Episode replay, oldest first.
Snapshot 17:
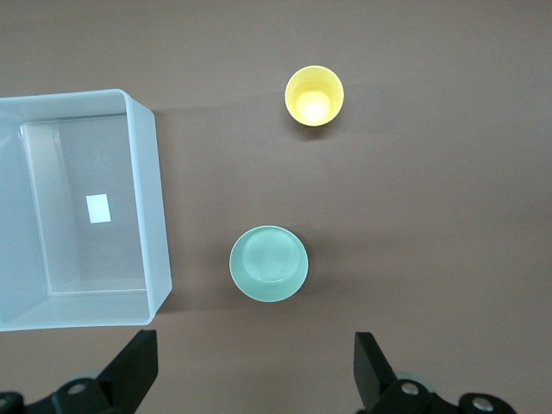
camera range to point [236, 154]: 53.2 cm
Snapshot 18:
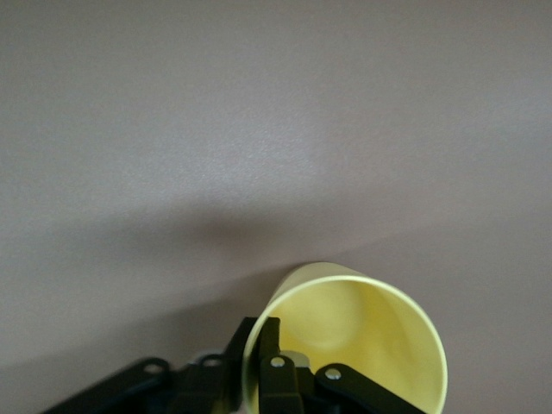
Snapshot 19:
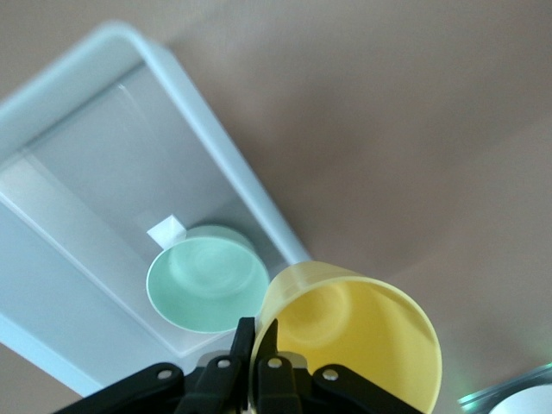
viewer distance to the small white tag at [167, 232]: 35.2 cm
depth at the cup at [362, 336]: 19.8 cm
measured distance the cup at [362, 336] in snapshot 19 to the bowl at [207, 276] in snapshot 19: 22.6 cm
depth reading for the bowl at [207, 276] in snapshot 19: 38.1 cm
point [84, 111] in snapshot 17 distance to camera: 50.9 cm
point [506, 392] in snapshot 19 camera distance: 53.1 cm
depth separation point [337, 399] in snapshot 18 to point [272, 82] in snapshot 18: 10.1 cm
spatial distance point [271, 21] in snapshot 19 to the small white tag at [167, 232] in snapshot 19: 22.4 cm
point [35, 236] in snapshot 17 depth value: 55.9 cm
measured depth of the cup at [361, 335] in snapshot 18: 20.2 cm
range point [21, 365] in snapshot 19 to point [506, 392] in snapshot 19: 70.6 cm
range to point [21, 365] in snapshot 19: 41.9 cm
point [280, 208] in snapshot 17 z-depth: 54.0 cm
